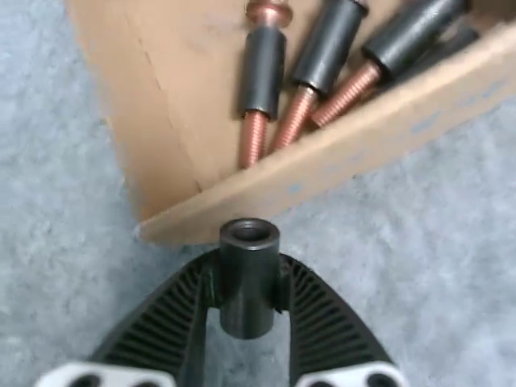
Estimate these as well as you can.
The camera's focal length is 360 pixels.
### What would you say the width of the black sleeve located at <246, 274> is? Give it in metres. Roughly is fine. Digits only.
0.02

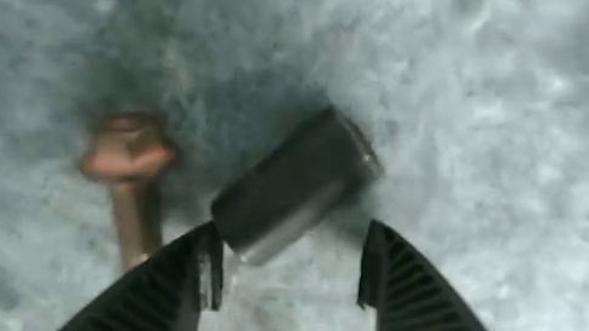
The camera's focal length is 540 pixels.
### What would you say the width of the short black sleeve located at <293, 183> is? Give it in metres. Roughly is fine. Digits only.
0.02

